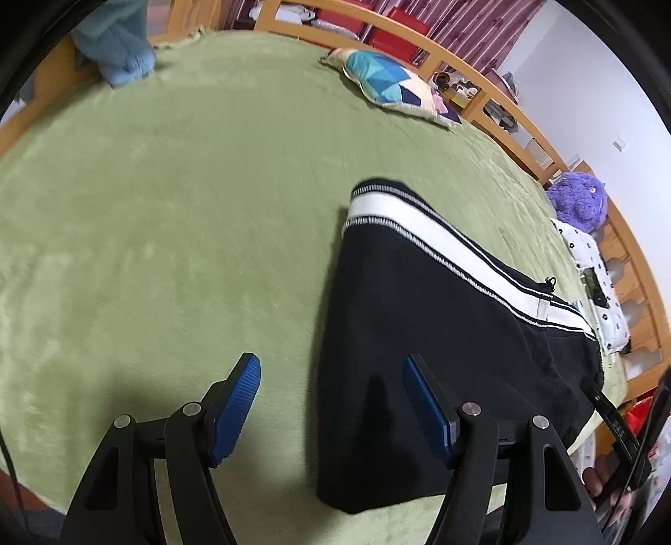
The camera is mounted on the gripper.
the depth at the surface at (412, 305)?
17.5 cm.
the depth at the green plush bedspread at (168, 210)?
17.3 cm.
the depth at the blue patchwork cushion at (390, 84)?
43.0 cm.
